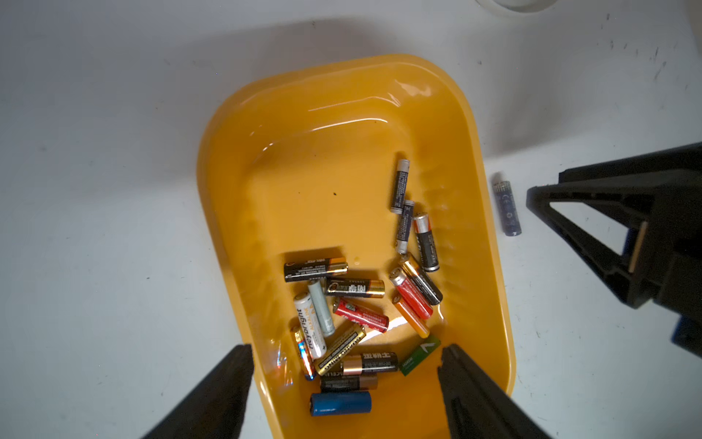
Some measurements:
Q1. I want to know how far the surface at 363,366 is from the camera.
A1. 20.3 cm.

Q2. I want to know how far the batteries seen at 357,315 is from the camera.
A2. 19.9 cm.

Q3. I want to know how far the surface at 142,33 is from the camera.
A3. 17.0 cm.

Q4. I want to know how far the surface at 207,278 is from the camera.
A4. 18.9 cm.

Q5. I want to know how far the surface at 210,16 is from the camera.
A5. 17.7 cm.

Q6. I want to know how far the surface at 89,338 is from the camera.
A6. 17.7 cm.

